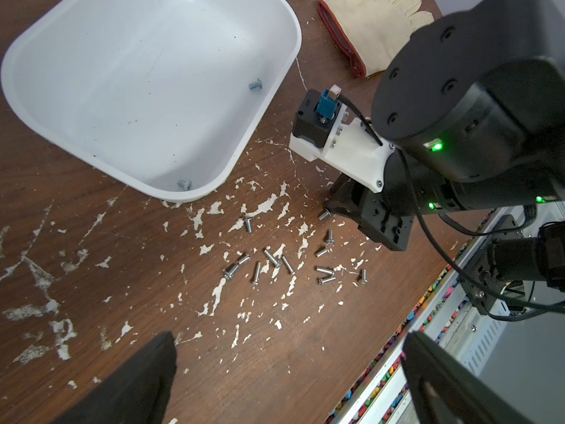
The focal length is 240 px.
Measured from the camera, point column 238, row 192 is 26 centimeters away.
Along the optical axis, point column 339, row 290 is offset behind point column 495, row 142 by 19 centimeters.
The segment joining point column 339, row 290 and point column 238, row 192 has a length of 16 centimeters.
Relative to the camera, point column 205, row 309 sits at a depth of 23 centimeters.
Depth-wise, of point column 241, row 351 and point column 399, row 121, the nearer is point column 399, row 121.
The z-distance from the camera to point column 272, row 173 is 28 centimeters.
